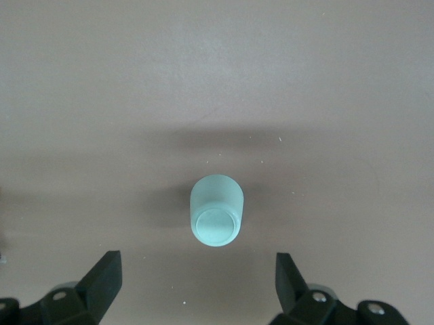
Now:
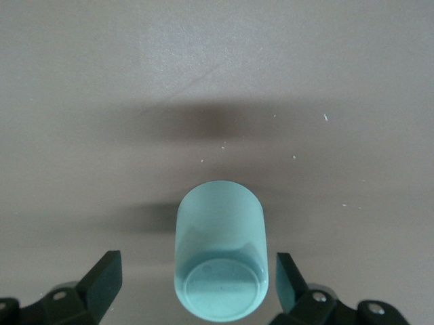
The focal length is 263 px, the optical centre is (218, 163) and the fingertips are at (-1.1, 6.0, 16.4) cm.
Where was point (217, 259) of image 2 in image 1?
[214, 209]
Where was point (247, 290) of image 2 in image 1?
[228, 228]
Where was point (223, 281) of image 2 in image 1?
[216, 222]
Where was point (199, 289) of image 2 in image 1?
[204, 225]
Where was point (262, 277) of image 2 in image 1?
[237, 222]
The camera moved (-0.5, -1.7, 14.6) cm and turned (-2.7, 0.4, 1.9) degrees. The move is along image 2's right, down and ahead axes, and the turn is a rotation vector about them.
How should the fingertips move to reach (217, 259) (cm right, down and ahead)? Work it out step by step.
In image 1: (214, 209)
Lens distortion: small
Without the rotation = (214, 209) rotated by (2.7, -0.4, -1.9) degrees = (214, 196)
Disparity in y = 196 − 259 = -63 px
Pixels from centre = 196 − 163 = 33 px
Depth = (focal length × move down − pixels from centre × move ahead) / disparity = (263 × (-1.7) − 33 × 14.6) / (-63) = (-447.1 − 481.8) / (-63) = -928.9 / (-63) = 14.7 cm
Right of the camera = (x − centre x) × depth / focal length = (217 − 218) × 14.7 / 263 = -0.1 cm
Down from the camera = (y − centre y) × depth / focal length = (259 − 163) × 14.7 / 263 = 5.4 cm
From the fingertips = (right, down, depth) − fingertips = (-0.1, 5.4, 14.7) − (-1.1, 6.0, 16.4) = (1.0, -0.6, -1.7) cm
Would the fingertips close on that exact spot? yes
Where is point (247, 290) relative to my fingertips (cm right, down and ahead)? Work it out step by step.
In image 1: (228, 228)
Lens distortion: small
Without the rotation = (228, 228) rotated by (2.7, -0.4, -1.9) degrees = (228, 215)
Disparity in y = 215 − 290 = -75 px
Pixels from centre = 215 − 163 = 52 px
Depth = (focal length × move down − pixels from centre × move ahead) / disparity = (263 × (-1.7) − 52 × 14.6) / (-75) = (-447.1 − 759.2) / (-75) = -1206.3 / (-75) = 16.1 cm
Right of the camera = (x − centre x) × depth / focal length = (247 − 218) × 16.1 / 263 = 1.8 cm
Down from the camera = (y − centre y) × depth / focal length = (290 − 163) × 16.1 / 263 = 7.8 cm
From the fingertips = (right, down, depth) − fingertips = (1.8, 7.8, 16.1) − (-1.1, 6.0, 16.4) = (2.9, 1.8, -0.3) cm
Would the fingertips close on that exact spot? no
